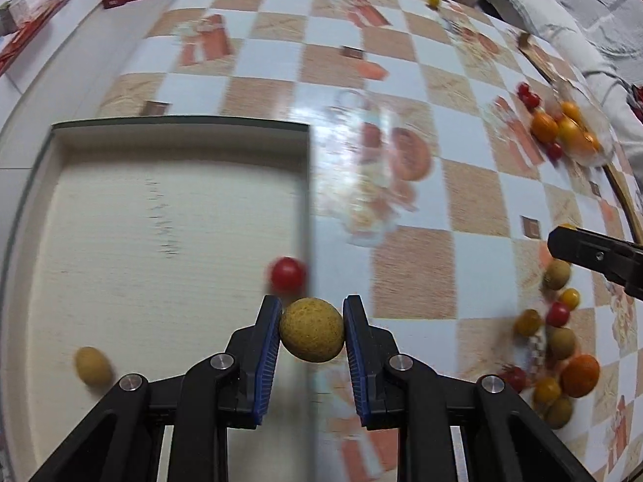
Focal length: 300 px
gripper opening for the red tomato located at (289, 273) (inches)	0.8
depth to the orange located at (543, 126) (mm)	252
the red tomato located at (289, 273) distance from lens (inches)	6.7
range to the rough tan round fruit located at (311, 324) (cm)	10.7
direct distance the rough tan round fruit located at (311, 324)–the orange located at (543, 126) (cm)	32.9
